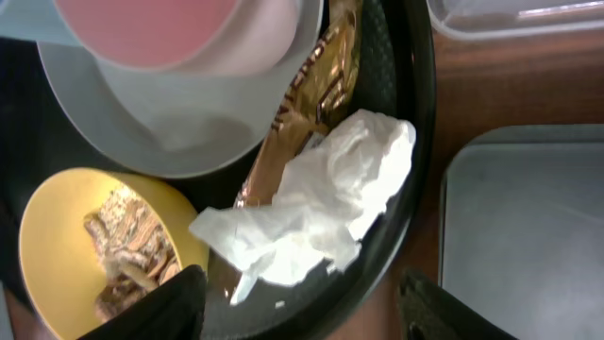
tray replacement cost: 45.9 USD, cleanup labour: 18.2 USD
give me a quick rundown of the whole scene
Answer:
A dark tray holds a crumpled white napkin lying on a shiny brown-gold wrapper, with a yellow cup on its side and a grey plate nearby. A pink and white item sits over the plate at the top. Clear or grey plastic containers are on the brown wooden surface to the right, and dark blurry gripper tips show at the bottom edge.
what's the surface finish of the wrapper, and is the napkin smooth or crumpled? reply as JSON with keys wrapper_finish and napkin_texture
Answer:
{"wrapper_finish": "shiny", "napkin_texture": "crumpled"}
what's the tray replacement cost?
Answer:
45.9 USD
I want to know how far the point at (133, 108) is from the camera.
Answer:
The point at (133, 108) has a depth from the camera of 206 millimetres.
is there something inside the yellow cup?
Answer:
Yes, something brownish and crumpled.
